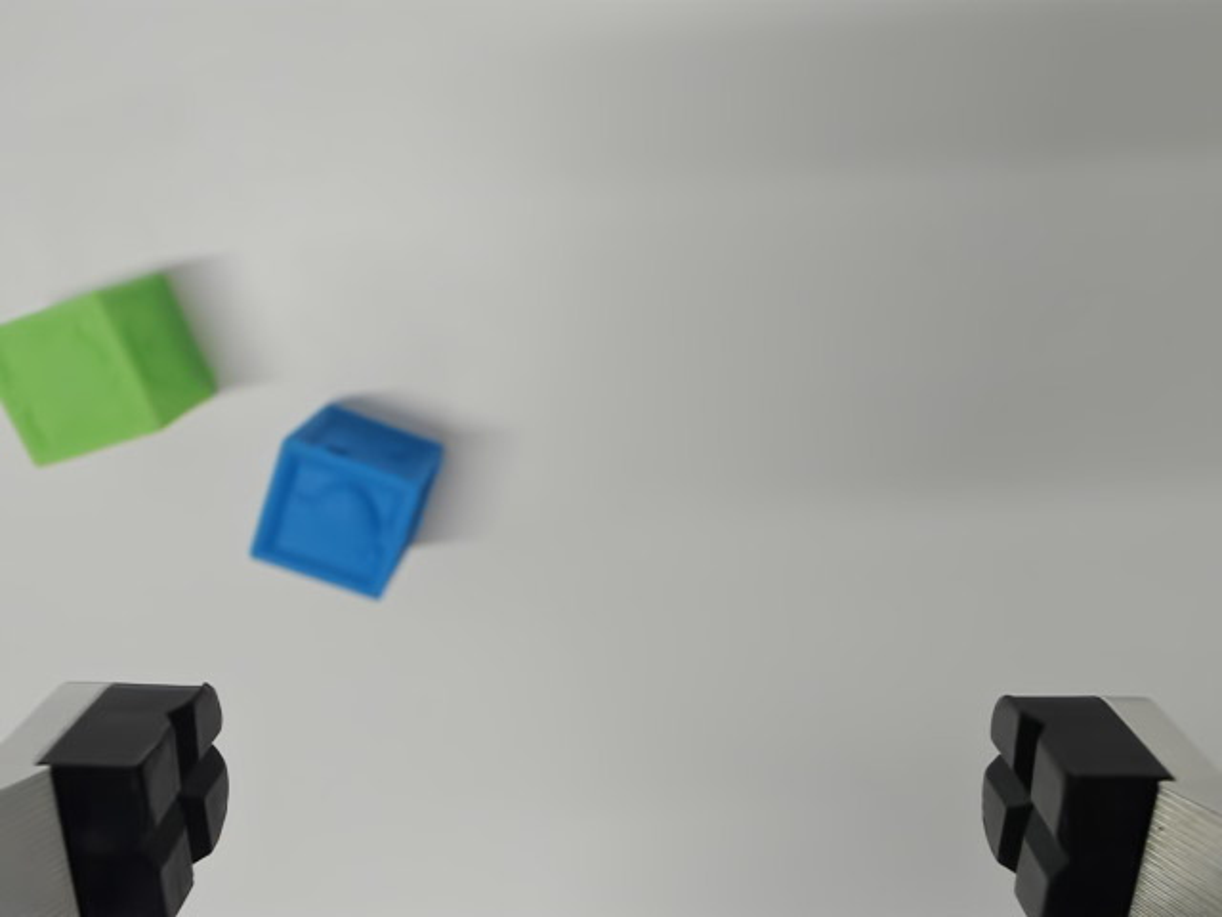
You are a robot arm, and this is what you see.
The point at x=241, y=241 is 0.0 cm above the table.
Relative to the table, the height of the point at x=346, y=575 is 5.0 cm.
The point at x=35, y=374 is 5.1 cm above the table.
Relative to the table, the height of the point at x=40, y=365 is 5.1 cm.
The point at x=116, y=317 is 4.6 cm above the table.
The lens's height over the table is 40.5 cm.
